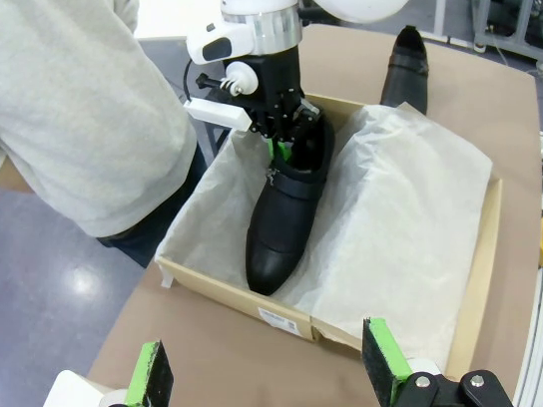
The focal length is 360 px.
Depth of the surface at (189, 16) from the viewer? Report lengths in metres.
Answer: 1.01
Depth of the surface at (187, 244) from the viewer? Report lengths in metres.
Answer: 0.49
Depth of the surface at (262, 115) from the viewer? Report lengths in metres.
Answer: 0.44
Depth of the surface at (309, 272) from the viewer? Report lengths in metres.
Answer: 0.49
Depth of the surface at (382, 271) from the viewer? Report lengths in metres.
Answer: 0.41
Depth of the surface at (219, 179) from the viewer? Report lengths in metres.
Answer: 0.50
